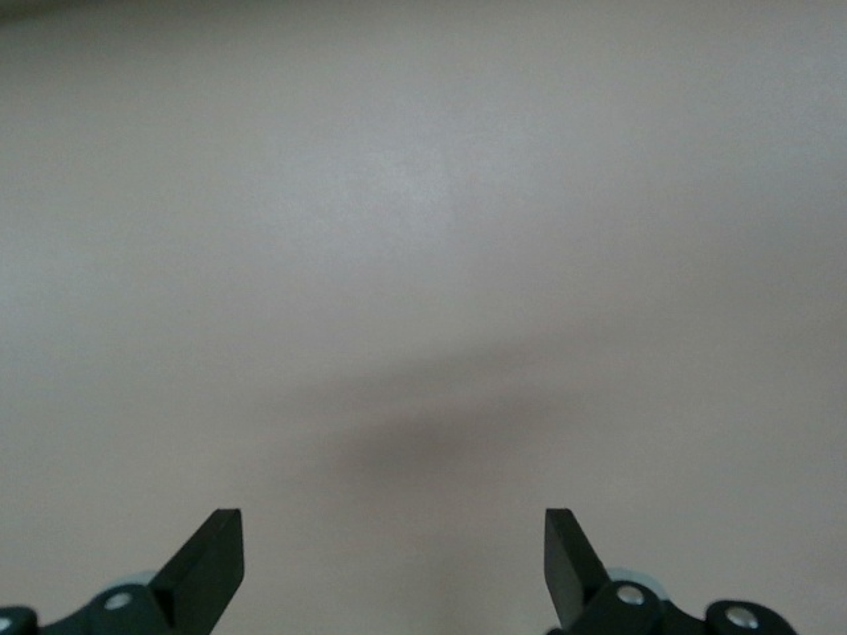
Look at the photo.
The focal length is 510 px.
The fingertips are 42.2 cm off the table.
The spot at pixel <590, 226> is 0.0 cm above the table.
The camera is 57.6 cm above the table.
